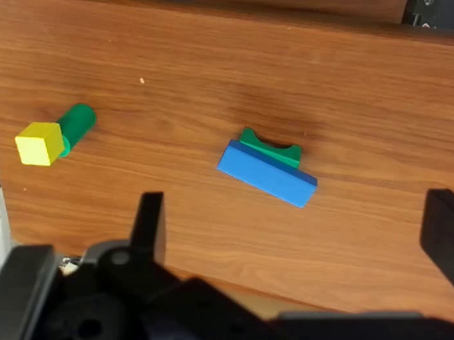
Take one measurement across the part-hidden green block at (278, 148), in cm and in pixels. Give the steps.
Real size ≈ 6.1 cm
Edge pixels: (242, 132), (300, 158)
Apparent size = √((300 − 242)² + (158 − 132)²) = 64 px
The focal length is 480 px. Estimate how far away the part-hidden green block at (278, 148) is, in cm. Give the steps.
Depth = focal length × real size / apparent size = 480 × 6.1 / 64 = 45.8 cm
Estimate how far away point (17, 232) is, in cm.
63.5
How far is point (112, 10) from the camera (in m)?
0.44
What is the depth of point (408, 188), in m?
0.46
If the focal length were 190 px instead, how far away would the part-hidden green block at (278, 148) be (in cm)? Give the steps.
Depth = focal length × real size / apparent size = 190 × 6.1 / 64 = 18.1 cm
